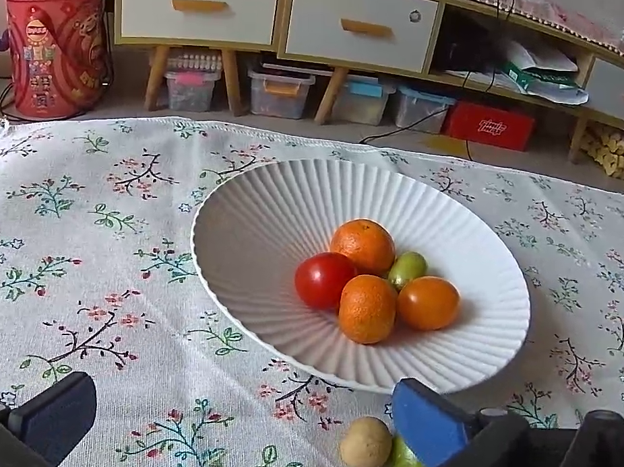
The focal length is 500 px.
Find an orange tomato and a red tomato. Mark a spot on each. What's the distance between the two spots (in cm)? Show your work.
Orange tomato: pixel (429, 302), depth: about 26.8 cm
Red tomato: pixel (321, 277), depth: about 28.2 cm
Offset across the image: about 6.2 cm
Depth offset = 28.2 - 26.8 = 1.4 cm
Total distance = sqrt(offset across the image^2 + depth offset^2) = sqrt(6.2^2 + 1.4^2) = 6.4 cm
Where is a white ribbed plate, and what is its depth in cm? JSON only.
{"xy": [268, 217], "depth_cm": 33.3}
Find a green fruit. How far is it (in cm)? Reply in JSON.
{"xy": [411, 265], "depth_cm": 30.1}
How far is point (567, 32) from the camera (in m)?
1.080
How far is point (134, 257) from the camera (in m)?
0.319
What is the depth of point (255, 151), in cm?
44.1
